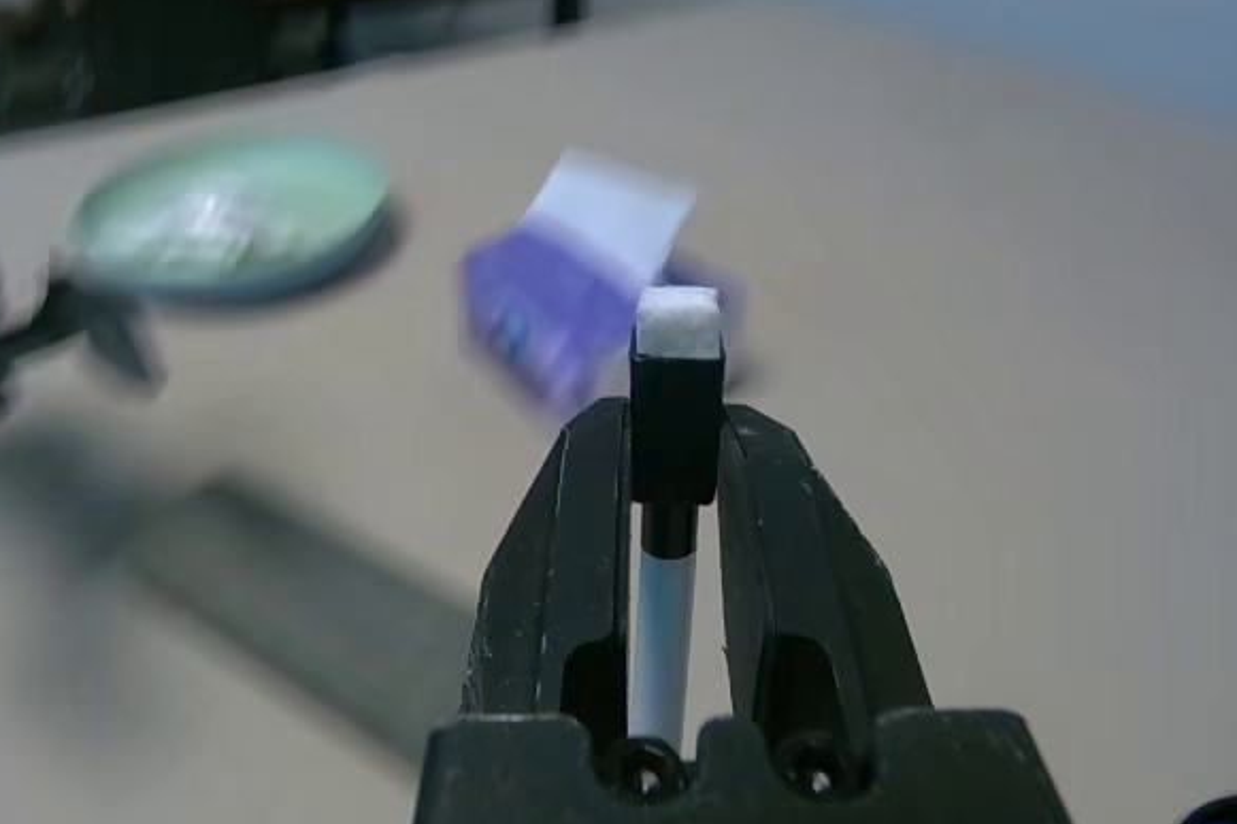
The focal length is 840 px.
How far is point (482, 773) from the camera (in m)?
0.061
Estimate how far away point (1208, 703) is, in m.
0.310
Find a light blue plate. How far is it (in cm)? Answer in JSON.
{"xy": [226, 216], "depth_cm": 50.3}
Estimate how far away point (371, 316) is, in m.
0.491
